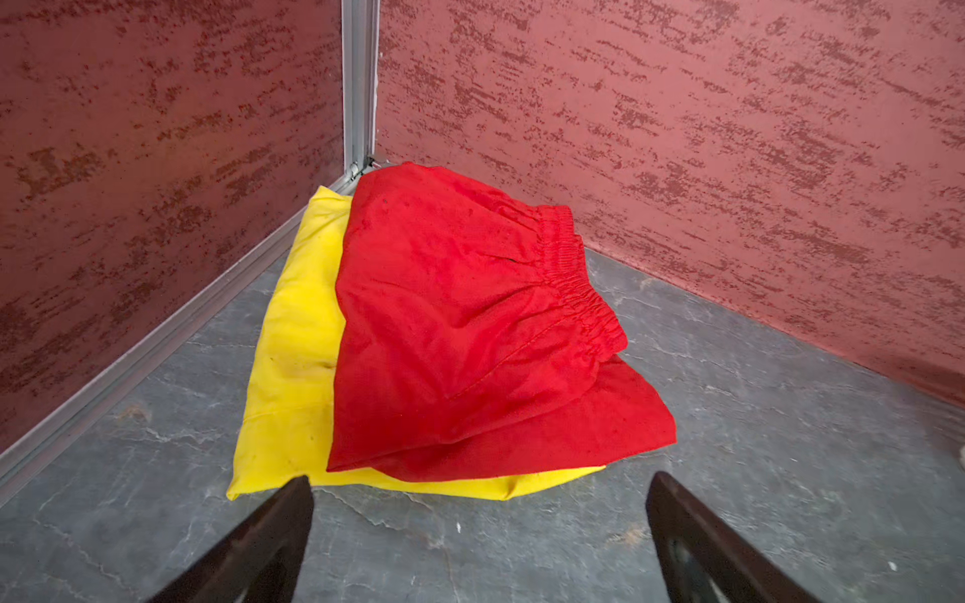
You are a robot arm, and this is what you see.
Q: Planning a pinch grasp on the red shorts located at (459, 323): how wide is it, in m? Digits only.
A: 0.242
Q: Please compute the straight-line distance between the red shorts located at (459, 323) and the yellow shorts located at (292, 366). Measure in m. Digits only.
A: 0.132
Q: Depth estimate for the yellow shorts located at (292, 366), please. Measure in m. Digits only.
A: 0.257
